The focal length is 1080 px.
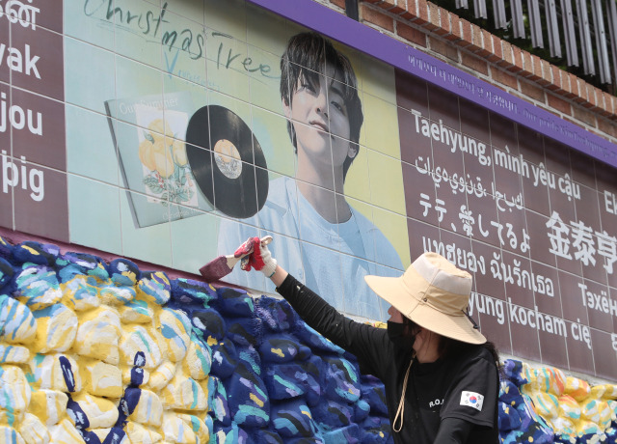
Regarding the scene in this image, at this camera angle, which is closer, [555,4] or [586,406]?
[586,406]

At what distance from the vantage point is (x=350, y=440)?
15.7ft

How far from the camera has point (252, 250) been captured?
13.7 feet

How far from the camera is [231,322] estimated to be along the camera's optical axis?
177 inches

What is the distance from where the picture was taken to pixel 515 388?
5.67 meters

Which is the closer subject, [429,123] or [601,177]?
[429,123]

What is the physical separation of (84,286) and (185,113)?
103 cm

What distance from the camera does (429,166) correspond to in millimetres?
5867

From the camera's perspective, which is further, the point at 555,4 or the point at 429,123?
the point at 555,4

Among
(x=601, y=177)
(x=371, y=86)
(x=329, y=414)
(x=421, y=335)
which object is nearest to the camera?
(x=421, y=335)

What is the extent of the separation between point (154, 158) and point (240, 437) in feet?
3.88

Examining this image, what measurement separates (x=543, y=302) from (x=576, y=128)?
1.21 meters

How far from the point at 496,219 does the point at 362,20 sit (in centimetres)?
139

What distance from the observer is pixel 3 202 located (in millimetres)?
3805

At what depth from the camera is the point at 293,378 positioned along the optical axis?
15.1 ft

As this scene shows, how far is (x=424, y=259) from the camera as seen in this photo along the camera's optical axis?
12.7 feet

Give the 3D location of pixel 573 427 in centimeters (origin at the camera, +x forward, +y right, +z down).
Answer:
(603, 148, 115)

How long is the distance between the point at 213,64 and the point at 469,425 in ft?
6.96

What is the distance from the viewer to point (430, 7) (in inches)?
239

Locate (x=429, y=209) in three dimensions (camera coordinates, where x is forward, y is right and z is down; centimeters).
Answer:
(575, 65, -6)

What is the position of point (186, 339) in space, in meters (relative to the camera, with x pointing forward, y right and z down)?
(4.22, -0.48, 0.46)

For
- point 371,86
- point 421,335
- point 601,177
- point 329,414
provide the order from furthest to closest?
point 601,177 → point 371,86 → point 329,414 → point 421,335

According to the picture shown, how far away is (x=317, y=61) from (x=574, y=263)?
2.30m
